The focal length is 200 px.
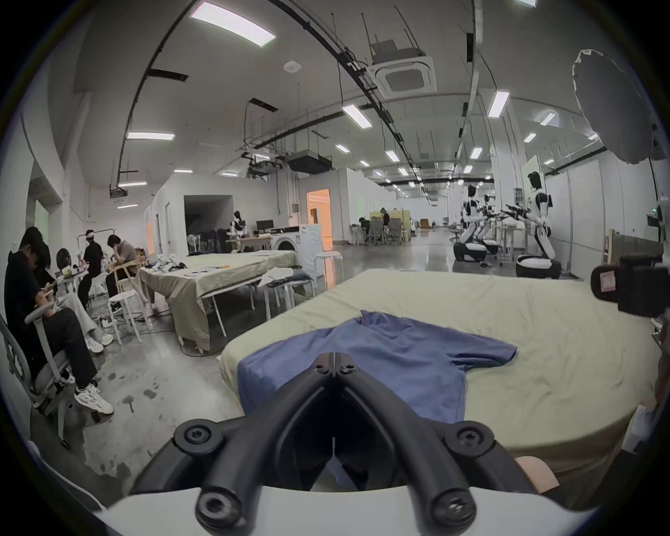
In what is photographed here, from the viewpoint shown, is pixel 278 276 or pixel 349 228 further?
pixel 349 228

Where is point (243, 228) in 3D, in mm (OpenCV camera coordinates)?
(-2786, -1193, 5589)

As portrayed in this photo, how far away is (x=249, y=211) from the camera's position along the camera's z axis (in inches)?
274.64

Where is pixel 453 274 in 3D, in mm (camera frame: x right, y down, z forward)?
(746, 38, 1109)

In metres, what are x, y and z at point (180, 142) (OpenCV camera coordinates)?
(-6.288, -5.139, 5.372)

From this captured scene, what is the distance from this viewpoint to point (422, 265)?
378.9 cm

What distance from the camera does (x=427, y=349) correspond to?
16.87 inches

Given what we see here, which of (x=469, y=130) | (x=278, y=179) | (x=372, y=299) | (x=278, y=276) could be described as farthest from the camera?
(x=278, y=179)

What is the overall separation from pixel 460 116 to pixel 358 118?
185.05 inches

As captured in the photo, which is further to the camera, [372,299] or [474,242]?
[474,242]

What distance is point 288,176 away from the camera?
7729mm

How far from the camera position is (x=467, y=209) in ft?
11.055

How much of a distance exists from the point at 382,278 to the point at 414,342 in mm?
716

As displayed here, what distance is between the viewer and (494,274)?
2551 millimetres

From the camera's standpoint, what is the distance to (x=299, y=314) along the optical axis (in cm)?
73.7

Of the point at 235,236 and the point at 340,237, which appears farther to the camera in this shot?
the point at 340,237

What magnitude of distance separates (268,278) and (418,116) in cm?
826.2

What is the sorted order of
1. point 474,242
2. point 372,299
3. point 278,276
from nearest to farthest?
point 372,299 → point 278,276 → point 474,242

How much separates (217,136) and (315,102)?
14.115ft

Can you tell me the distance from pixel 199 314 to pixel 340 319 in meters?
1.007

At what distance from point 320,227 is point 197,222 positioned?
684.9cm

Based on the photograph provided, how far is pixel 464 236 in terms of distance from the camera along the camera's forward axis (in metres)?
3.551

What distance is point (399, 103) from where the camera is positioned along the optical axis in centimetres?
529.9
